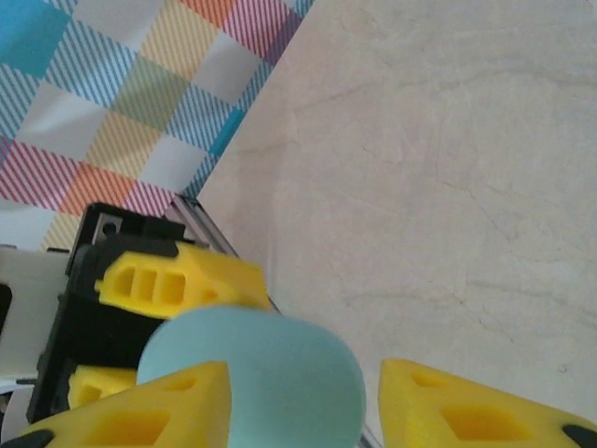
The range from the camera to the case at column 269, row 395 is 10 centimetres.
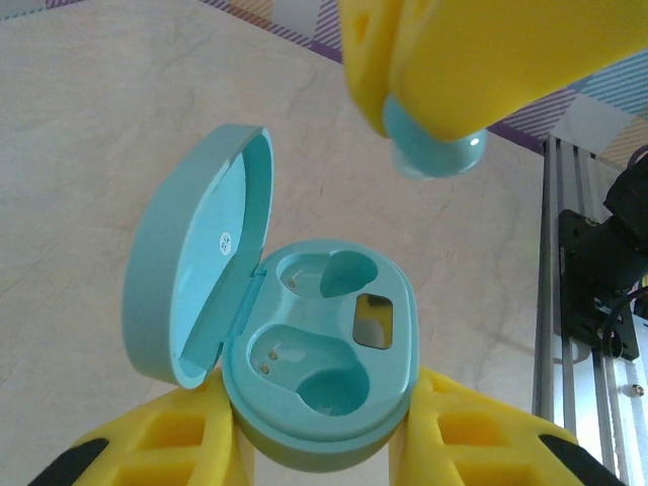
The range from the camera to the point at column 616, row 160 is 64 centimetres.
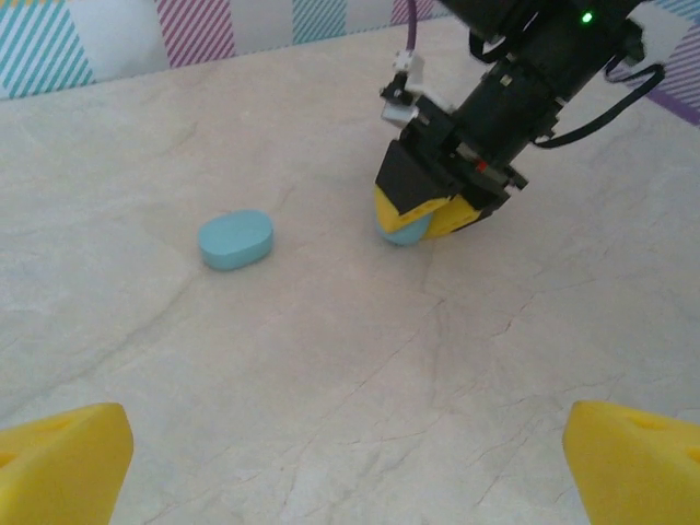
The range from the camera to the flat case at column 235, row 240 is 33 centimetres.
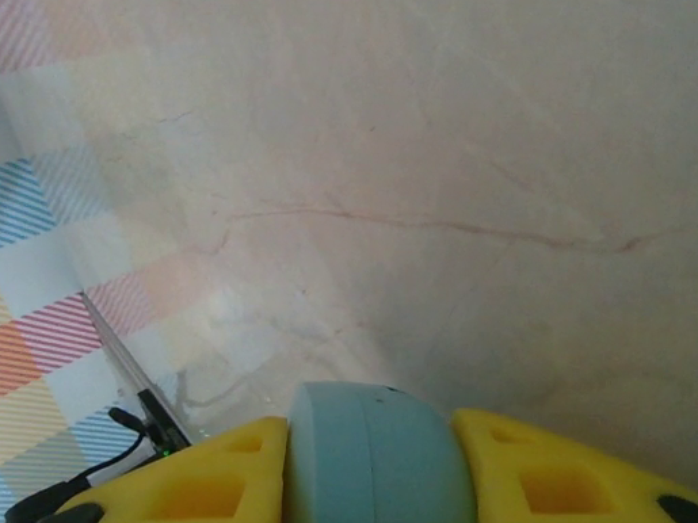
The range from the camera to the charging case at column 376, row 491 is 7 centimetres.
